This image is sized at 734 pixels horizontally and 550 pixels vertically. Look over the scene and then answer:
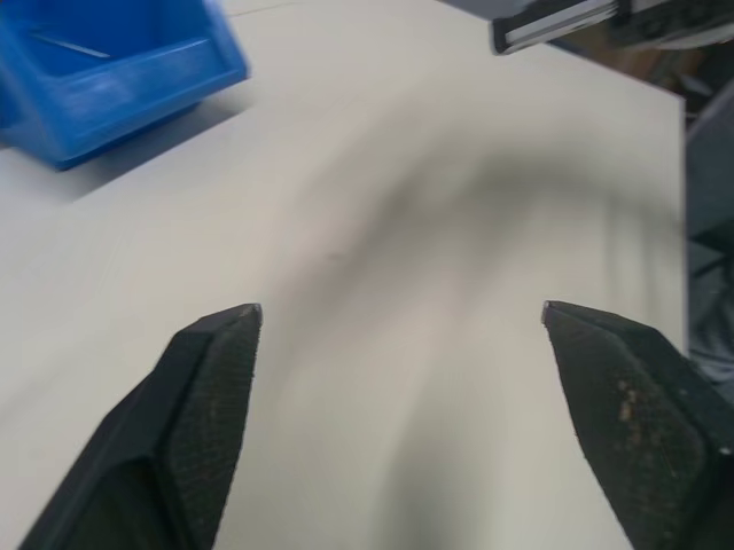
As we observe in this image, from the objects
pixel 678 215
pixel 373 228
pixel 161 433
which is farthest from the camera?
pixel 678 215

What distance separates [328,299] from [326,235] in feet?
0.134

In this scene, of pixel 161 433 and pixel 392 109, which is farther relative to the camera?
pixel 392 109

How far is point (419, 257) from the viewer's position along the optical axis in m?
0.225

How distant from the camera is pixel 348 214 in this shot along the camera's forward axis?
9.18 inches

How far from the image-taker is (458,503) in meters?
0.145

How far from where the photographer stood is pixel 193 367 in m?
0.068

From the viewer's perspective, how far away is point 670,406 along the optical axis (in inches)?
2.43

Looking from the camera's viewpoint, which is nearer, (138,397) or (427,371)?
(138,397)

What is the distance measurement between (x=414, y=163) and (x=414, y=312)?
0.401 feet

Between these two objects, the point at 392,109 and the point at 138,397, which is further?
the point at 392,109

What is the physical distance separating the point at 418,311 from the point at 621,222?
0.598ft

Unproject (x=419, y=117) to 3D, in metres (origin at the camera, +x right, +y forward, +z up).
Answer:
(0.038, 0.327, 0.116)

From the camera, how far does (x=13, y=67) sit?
0.544 feet

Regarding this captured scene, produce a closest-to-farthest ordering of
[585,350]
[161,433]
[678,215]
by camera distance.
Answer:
1. [161,433]
2. [585,350]
3. [678,215]

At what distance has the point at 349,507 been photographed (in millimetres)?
133

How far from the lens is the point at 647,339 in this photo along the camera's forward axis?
0.074 m

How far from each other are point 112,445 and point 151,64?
0.662 ft

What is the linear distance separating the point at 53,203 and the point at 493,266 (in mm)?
206

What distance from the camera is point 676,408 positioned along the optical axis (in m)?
0.061

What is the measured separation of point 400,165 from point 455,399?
0.518 feet

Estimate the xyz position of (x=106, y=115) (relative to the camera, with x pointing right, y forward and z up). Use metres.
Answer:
(-0.110, 0.189, 0.069)

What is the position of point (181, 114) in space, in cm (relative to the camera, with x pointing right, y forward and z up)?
(-10.5, 25.5, 9.3)
